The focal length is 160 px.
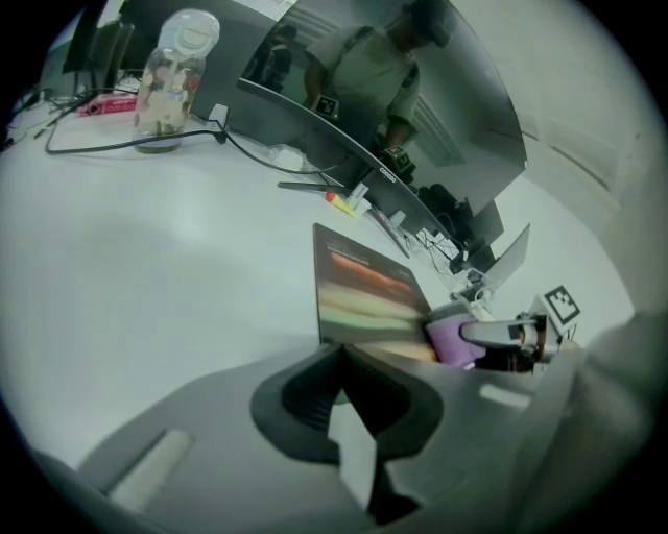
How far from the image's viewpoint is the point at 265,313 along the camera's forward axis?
10.2cm

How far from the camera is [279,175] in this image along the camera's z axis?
0.821ft

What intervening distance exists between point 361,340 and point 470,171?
146.30 inches

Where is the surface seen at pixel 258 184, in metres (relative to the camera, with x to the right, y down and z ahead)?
(-0.113, -0.119, 0.197)

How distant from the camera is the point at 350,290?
6.55 inches

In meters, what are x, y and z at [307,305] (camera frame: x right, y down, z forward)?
(-0.025, 0.032, 0.127)

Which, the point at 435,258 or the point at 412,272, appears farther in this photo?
the point at 435,258

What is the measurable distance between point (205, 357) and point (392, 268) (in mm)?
274

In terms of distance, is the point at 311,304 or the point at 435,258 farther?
the point at 435,258

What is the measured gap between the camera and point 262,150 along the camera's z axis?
0.277 metres

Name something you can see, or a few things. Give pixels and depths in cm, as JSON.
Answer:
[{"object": "cloth", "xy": [451, 339], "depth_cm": 16.9}]

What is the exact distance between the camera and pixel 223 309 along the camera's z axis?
3.40 inches

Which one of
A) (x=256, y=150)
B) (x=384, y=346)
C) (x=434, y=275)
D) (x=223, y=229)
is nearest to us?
(x=223, y=229)

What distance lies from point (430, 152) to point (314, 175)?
3.457 m

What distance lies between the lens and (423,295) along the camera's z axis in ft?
0.933

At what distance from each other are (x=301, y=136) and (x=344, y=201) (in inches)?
6.55

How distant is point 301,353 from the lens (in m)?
0.098

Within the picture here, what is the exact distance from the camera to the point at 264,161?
251mm
